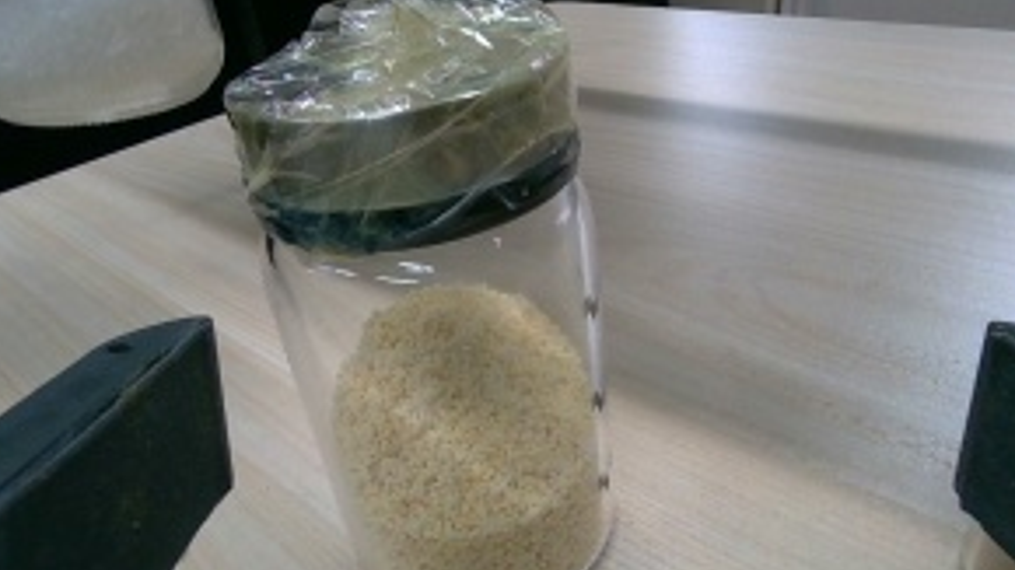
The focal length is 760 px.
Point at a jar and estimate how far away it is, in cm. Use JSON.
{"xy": [407, 134], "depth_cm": 10.2}
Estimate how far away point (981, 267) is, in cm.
24.7
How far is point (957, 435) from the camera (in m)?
0.19
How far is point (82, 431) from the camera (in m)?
0.06
